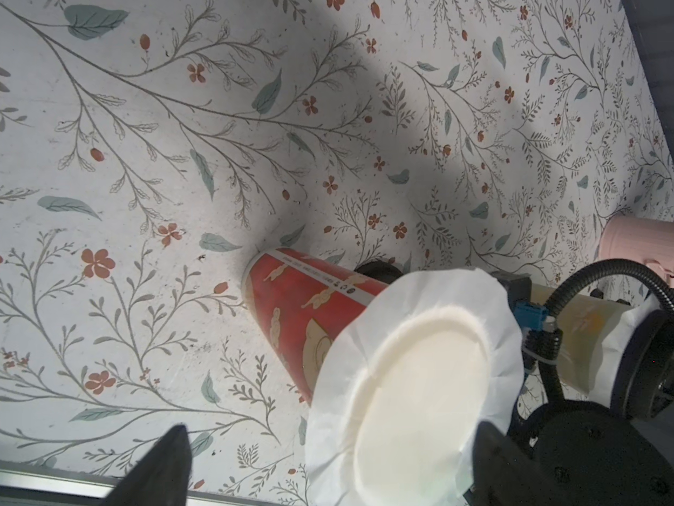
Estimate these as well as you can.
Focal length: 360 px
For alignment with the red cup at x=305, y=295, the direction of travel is left.
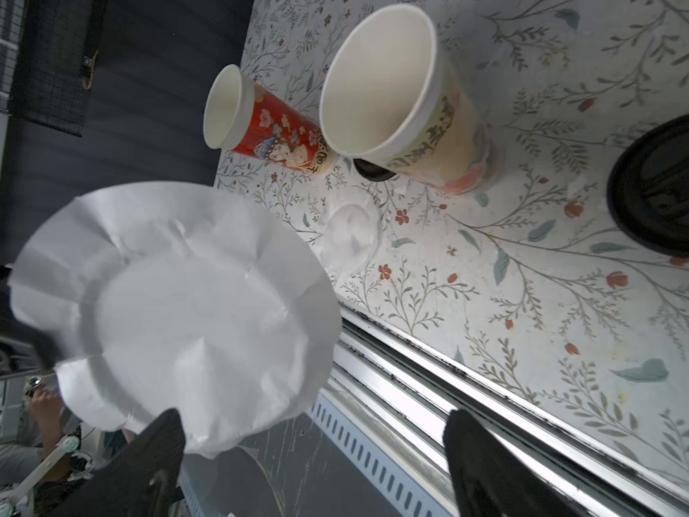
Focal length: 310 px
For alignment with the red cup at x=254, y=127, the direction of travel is left.
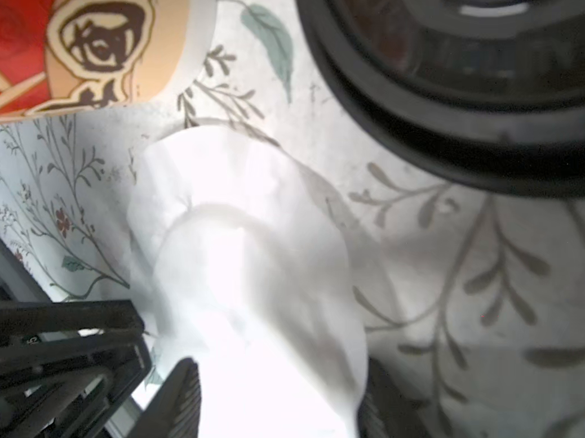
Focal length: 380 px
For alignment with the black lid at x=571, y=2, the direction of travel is right.
